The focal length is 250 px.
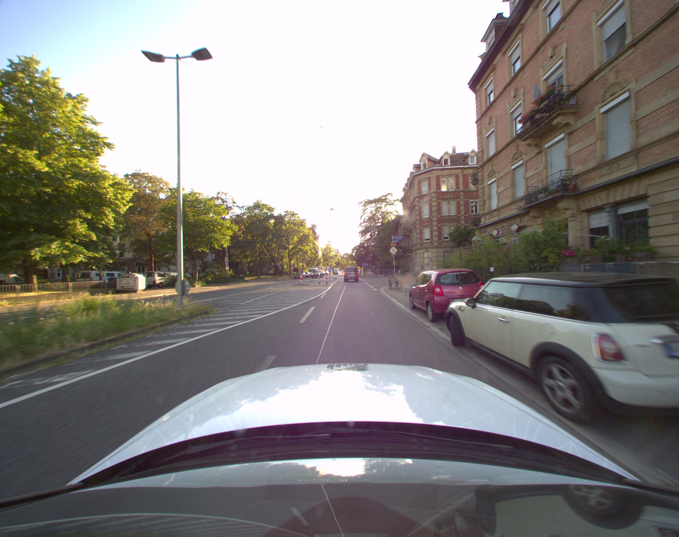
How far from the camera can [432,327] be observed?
661 cm

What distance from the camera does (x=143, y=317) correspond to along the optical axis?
664 cm

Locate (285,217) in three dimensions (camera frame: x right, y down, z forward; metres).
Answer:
(-12.27, -10.27, 53.47)

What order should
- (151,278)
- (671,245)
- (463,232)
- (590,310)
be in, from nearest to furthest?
(590,310) < (671,245) < (151,278) < (463,232)

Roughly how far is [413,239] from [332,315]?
37.1m

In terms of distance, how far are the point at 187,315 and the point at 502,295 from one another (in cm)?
846

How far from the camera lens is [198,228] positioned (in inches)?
1142

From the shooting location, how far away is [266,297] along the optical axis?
1418 centimetres

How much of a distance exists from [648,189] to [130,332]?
1598 centimetres

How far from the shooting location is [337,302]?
1156cm

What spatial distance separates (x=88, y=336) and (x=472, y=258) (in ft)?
53.4

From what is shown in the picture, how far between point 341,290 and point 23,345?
49.6ft

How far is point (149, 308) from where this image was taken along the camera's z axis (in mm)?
7617

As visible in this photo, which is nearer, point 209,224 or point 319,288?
point 319,288

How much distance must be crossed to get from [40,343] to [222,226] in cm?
2809

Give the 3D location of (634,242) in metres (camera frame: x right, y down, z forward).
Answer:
(9.29, -0.78, 8.14)

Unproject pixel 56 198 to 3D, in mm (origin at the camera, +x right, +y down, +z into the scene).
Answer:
(-19905, -4659, 17547)

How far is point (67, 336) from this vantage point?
484 centimetres

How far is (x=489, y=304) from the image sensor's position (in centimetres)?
404

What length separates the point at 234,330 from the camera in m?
6.33

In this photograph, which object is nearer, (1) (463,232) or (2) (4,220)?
(2) (4,220)

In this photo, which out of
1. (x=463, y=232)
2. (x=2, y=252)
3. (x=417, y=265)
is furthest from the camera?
(x=417, y=265)
